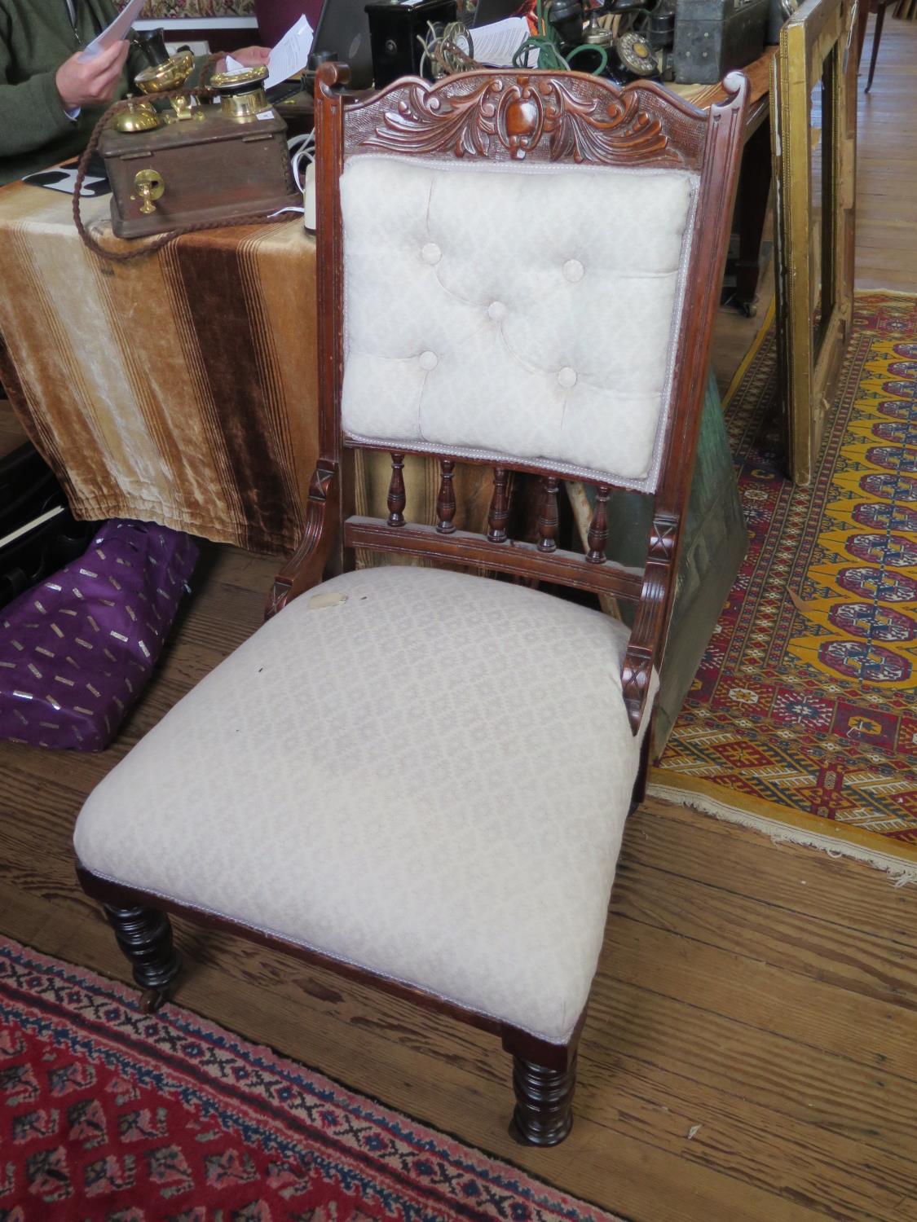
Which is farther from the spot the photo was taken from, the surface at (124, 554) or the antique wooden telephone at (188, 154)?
Of the surface at (124, 554) and the antique wooden telephone at (188, 154), the more distant from the viewpoint is the surface at (124, 554).

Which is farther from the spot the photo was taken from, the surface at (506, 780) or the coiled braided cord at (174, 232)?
Of the surface at (506, 780) and the coiled braided cord at (174, 232), the more distant from the viewpoint is the coiled braided cord at (174, 232).

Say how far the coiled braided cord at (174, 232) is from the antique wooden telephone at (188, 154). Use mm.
Between the coiled braided cord at (174, 232) and the antique wooden telephone at (188, 154), the distance is 107 mm.

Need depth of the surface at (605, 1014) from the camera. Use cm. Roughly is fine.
Along the camera's viewing axis, the surface at (605, 1014) is 189 cm out.

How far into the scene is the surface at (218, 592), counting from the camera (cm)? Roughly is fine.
Along the camera's viewing axis, the surface at (218, 592) is 264 cm out.

